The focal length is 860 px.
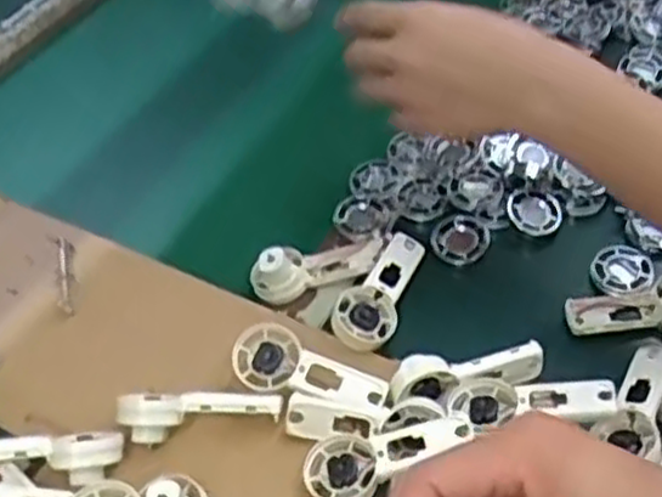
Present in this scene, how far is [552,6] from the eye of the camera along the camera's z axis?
76.6cm

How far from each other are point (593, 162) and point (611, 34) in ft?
1.069

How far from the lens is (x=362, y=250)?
603mm

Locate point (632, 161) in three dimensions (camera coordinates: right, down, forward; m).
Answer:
(0.158, -0.046, 0.441)

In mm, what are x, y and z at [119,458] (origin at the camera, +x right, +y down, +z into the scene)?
(-117, 117, 493)

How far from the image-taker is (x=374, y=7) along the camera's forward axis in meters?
0.542

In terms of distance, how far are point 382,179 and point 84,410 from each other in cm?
26.8

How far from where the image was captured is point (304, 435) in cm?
49.9

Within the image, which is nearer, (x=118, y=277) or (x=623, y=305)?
(x=623, y=305)

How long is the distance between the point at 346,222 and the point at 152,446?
8.43 inches

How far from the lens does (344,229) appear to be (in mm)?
632

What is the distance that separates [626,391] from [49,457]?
325 millimetres

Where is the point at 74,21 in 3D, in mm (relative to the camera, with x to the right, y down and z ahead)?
(-264, -235, 913)

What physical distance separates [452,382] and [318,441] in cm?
8.5

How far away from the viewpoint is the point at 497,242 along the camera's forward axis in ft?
1.989

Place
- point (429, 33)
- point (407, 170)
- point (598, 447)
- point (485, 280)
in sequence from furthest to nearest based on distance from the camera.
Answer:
point (407, 170) > point (485, 280) > point (429, 33) > point (598, 447)

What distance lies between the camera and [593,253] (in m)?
0.600

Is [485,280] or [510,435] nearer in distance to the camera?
[510,435]

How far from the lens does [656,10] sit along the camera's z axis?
733mm

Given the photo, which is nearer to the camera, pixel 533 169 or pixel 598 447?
pixel 598 447

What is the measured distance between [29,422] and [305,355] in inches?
6.83

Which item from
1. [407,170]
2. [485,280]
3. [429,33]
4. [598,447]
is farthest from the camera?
[407,170]

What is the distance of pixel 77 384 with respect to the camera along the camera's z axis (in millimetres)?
557
